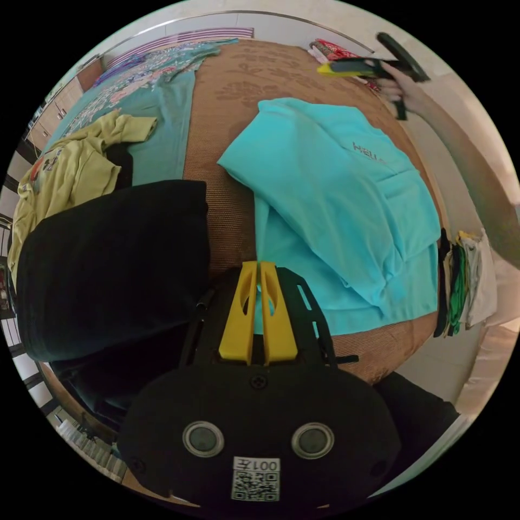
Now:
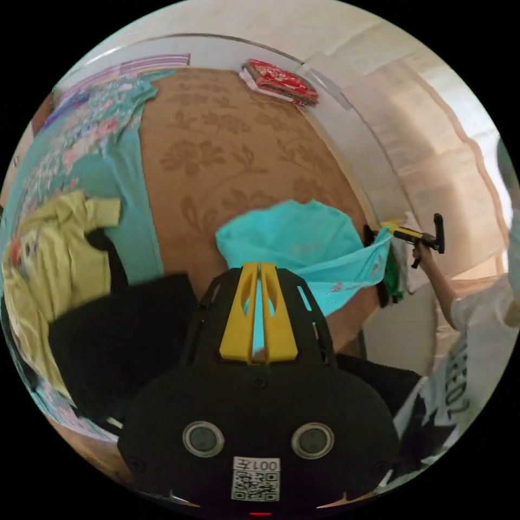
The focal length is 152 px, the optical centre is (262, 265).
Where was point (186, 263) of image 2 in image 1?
[214, 189]
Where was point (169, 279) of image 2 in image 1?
[172, 187]
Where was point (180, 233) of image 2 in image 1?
[219, 153]
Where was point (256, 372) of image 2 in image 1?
on the gripper
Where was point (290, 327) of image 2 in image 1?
on the gripper
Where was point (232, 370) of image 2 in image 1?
on the gripper
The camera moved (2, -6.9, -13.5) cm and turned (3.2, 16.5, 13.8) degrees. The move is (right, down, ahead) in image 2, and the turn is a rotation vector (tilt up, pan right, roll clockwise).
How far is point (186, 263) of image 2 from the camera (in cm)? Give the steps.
Match in image 1: (214, 189)
Lens distortion: too large to triangulate
Depth ≈ 30.5 cm
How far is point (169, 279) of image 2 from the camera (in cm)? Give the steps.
Match in image 1: (172, 187)
Lens distortion: too large to triangulate
Depth ≈ 23.0 cm
